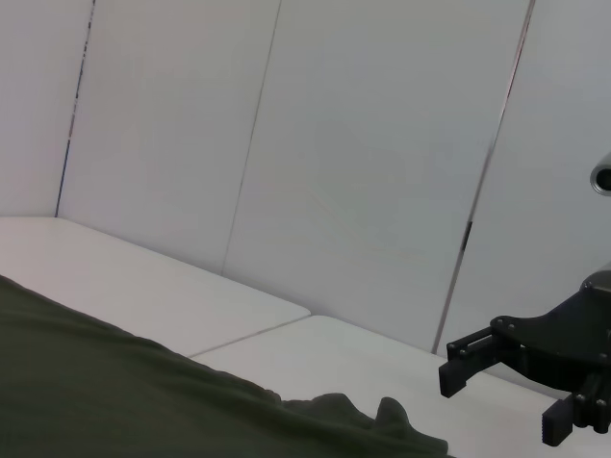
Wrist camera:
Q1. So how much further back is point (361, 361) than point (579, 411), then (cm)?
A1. 38.7 cm.

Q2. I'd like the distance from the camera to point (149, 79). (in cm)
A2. 100.7 cm.

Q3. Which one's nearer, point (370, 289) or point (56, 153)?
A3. Point (370, 289).

